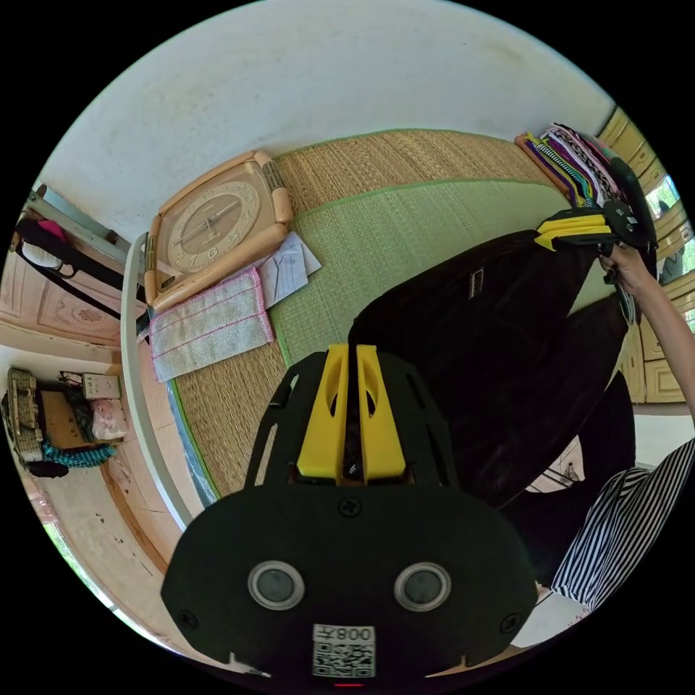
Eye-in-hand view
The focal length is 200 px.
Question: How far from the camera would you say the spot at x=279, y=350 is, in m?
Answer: Around 0.362 meters.

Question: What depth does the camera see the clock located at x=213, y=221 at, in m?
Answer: I'd say 0.359 meters.

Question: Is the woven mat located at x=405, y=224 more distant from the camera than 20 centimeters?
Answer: Yes.

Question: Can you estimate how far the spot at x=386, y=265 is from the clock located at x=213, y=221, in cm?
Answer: About 42.1 centimeters.

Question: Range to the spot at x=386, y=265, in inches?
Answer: Around 14.6 inches.

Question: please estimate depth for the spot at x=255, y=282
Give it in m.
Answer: 0.359 meters or so.

